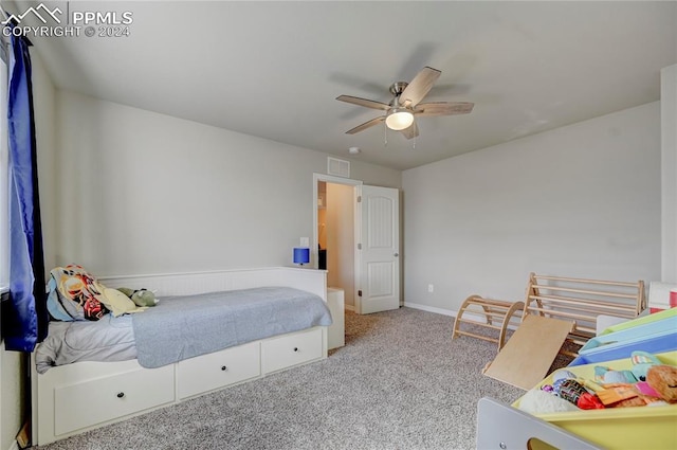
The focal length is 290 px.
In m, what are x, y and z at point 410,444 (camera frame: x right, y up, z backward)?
(0.40, -1.22, -1.63)

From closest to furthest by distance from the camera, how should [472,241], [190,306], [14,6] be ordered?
1. [14,6]
2. [190,306]
3. [472,241]

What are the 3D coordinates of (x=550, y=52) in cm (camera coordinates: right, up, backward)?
(140, 114, -193)

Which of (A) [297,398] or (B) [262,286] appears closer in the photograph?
(A) [297,398]

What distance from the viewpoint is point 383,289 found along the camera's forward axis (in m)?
4.69

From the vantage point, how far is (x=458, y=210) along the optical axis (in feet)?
14.2

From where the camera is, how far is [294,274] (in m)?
3.27

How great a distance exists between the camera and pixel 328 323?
278cm

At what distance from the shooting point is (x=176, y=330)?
80.9 inches

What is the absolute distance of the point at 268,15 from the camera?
64.0 inches

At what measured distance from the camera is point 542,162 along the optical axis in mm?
3465

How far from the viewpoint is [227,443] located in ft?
5.45

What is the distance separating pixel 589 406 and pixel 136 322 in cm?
236

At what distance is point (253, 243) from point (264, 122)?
53.8 inches

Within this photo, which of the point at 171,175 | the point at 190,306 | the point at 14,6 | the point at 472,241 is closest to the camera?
the point at 14,6

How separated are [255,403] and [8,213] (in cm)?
185

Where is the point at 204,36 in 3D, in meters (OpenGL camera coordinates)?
(-0.82, 1.15, -1.79)

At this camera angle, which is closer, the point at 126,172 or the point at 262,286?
the point at 126,172

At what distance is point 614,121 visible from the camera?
2.94 m

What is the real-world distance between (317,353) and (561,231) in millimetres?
3008

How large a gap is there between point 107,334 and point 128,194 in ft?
4.47

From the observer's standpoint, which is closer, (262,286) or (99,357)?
(99,357)

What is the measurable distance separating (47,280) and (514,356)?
12.2ft
